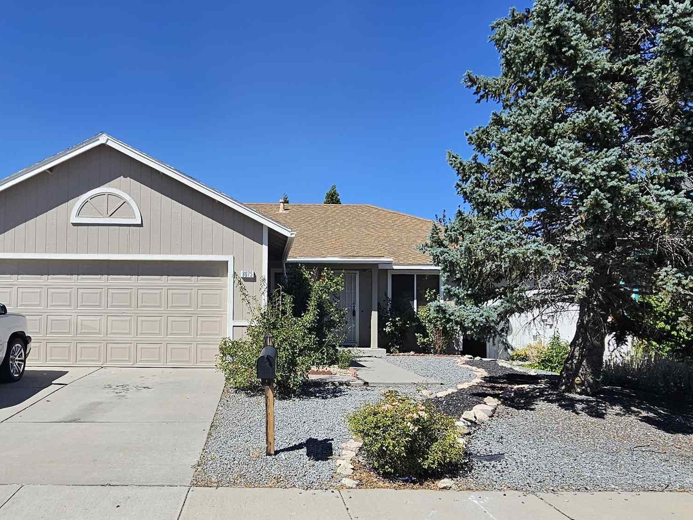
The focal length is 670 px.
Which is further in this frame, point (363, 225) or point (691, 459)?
point (363, 225)

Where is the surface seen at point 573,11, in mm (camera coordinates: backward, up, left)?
(-9148, 3116, -2822)

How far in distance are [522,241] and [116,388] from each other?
6.67 meters

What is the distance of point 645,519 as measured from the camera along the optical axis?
222 inches

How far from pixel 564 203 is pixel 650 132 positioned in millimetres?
1452

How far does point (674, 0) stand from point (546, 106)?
190cm

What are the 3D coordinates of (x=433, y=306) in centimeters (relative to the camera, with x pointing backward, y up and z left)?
(-906, -66, -111)

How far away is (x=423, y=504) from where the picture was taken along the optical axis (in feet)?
18.6

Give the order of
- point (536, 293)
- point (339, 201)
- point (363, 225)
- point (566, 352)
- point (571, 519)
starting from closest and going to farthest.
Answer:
1. point (571, 519)
2. point (536, 293)
3. point (566, 352)
4. point (363, 225)
5. point (339, 201)

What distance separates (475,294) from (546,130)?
2.25 meters

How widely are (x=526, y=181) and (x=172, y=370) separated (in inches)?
301

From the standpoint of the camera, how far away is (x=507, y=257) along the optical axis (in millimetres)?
8443

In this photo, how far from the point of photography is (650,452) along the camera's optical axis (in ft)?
25.5

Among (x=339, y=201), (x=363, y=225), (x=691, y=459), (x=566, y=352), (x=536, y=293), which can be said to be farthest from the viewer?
(x=339, y=201)

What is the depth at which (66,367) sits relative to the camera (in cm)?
1265

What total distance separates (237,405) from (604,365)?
22.7 feet

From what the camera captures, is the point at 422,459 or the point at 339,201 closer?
the point at 422,459

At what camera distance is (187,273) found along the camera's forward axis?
1344 centimetres

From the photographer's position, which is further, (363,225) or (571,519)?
(363,225)

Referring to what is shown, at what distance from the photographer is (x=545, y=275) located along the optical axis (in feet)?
30.1

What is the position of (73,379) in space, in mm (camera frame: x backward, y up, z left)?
(-11187, -2130, 4831)

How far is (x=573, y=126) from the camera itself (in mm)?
8399

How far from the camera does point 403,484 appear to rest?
6217 millimetres
